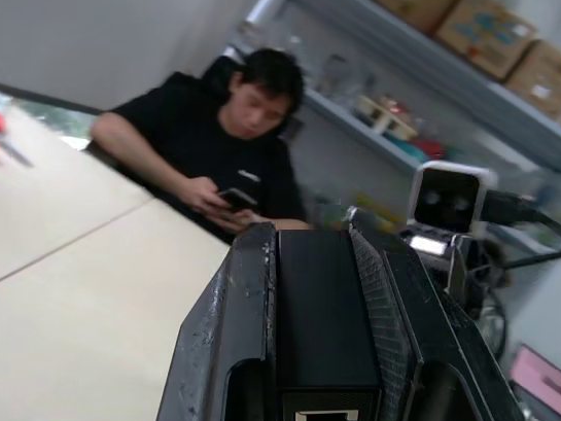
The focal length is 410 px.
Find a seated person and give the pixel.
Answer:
(224, 164)

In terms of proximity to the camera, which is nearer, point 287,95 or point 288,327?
point 288,327

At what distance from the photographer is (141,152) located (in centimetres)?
92.9

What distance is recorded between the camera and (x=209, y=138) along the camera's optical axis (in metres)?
1.090

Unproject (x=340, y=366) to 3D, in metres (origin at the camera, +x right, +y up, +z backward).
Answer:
(0.010, -0.026, -0.068)

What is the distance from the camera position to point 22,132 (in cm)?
60.0

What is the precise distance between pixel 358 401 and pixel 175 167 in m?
1.026

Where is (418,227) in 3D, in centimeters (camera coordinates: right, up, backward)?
(8.8, -1.1, -26.0)

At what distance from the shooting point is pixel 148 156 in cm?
93.4

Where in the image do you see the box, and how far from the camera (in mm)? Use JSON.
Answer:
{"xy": [326, 309], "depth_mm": 77}

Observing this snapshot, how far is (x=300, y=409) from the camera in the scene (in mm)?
66

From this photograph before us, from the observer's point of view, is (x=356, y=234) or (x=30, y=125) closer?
(x=356, y=234)

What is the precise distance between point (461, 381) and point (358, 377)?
0.054 feet

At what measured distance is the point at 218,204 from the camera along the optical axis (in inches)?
36.83

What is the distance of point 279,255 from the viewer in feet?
0.297

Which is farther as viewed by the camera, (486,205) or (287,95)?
(287,95)

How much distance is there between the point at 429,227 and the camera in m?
0.257

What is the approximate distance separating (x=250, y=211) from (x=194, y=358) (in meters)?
0.923
